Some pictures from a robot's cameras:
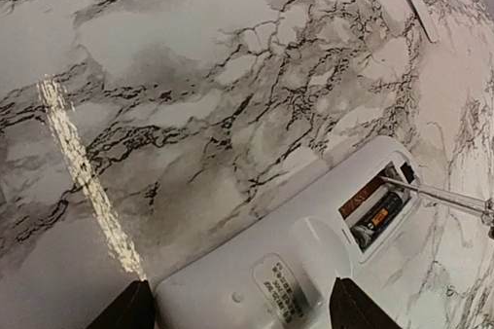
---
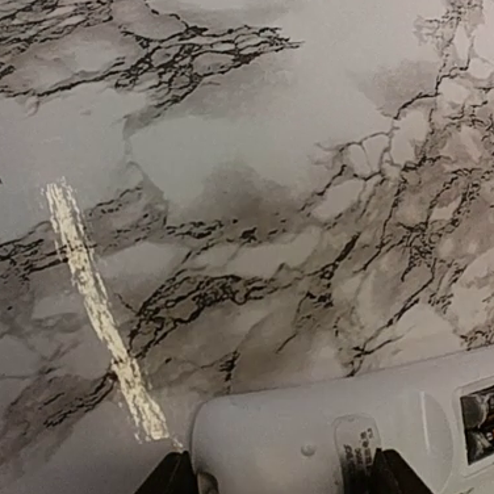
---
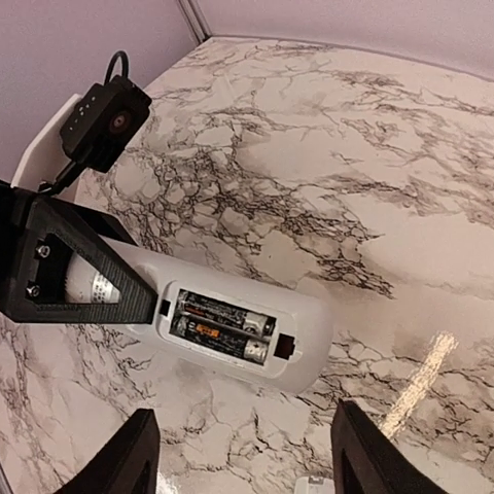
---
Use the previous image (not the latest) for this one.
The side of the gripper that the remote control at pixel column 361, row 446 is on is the right.
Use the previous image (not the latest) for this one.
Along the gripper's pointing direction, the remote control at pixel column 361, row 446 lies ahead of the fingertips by 5 mm.
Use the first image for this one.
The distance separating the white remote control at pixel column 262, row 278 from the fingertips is 9 mm.
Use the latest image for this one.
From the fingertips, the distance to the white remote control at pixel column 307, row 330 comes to 56 mm.
